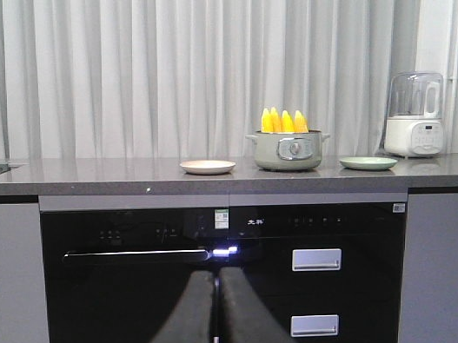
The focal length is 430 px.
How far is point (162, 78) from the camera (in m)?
1.91
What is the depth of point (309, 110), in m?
2.00
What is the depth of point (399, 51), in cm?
195.7
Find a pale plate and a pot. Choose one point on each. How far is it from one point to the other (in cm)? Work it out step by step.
Pale plate: at (205, 167), depth ~ 146.5 cm
Pot: at (279, 151), depth ~ 148.7 cm
Gap in the image plane ~ 26.1 cm
Depth gap = 148.7 - 146.5 = 2.2 cm
Straight-line distance = sqrt(gap in the image plane**2 + depth gap**2) = sqrt(26.1**2 + 2.2**2) = 26.2 cm
